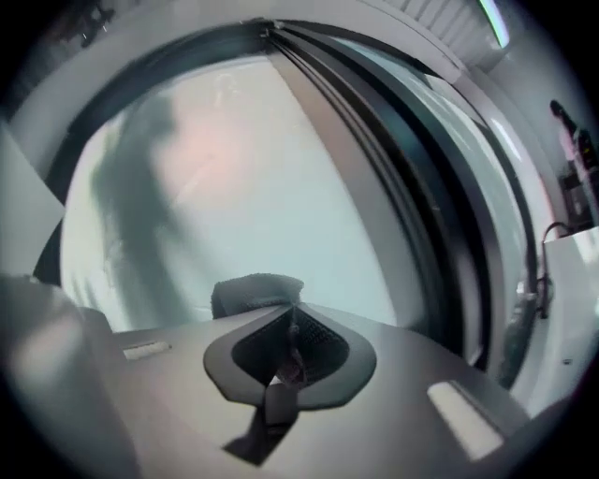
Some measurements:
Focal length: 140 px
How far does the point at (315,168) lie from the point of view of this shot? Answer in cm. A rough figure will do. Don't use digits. Fifteen centimetres
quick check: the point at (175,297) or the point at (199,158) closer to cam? The point at (175,297)
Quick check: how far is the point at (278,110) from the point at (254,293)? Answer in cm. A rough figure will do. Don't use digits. Twenty-four centimetres
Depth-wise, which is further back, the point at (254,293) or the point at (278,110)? The point at (278,110)
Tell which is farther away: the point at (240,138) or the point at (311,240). The point at (240,138)
